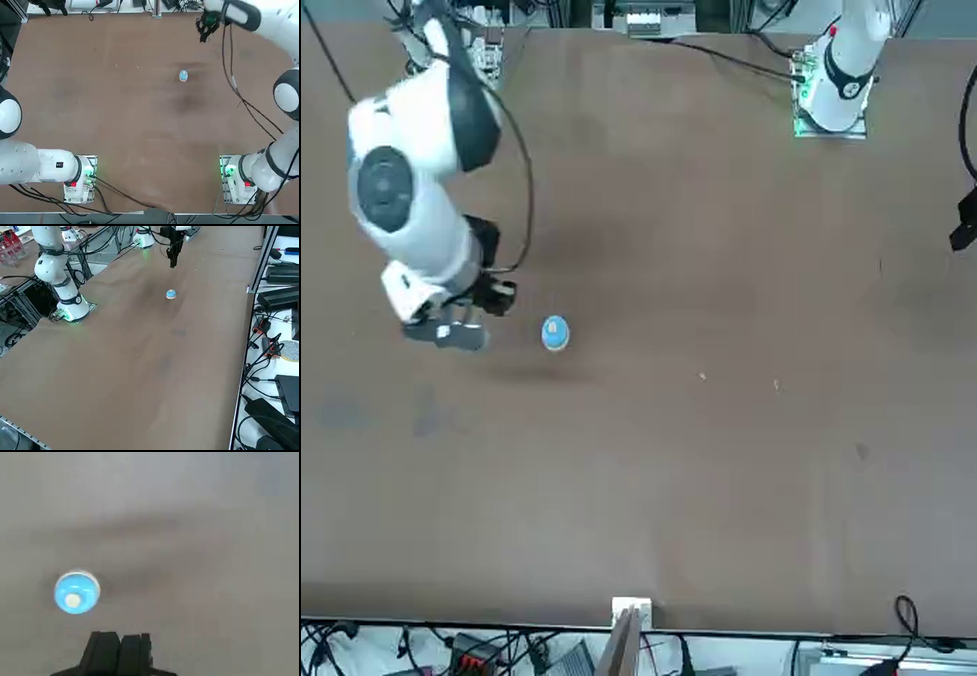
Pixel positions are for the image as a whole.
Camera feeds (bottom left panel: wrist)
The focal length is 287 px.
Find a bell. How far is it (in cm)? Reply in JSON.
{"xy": [77, 594], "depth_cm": 39.3}
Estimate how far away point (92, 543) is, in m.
0.409
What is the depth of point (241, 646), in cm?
46.0
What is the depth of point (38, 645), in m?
0.449
